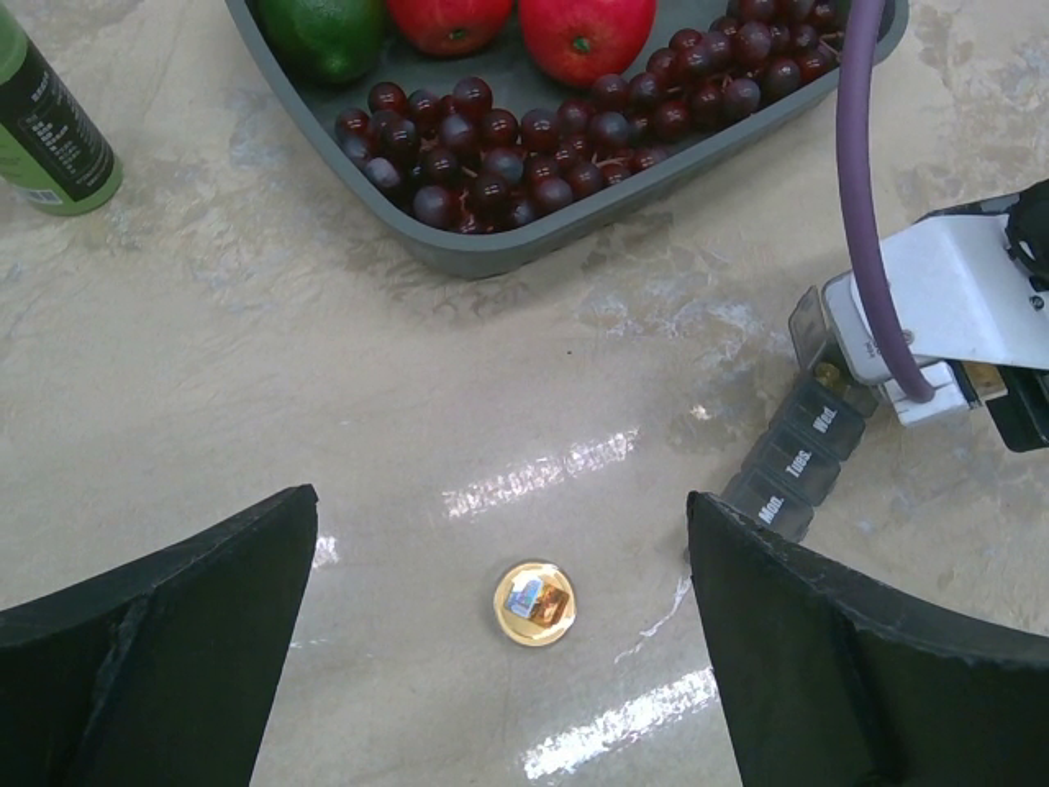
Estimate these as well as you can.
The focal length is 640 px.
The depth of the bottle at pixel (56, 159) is 30 centimetres.
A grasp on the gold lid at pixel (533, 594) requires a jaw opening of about 4 centimetres.
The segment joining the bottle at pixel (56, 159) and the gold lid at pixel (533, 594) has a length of 30 centimetres.
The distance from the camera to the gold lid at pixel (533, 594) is 29 centimetres.
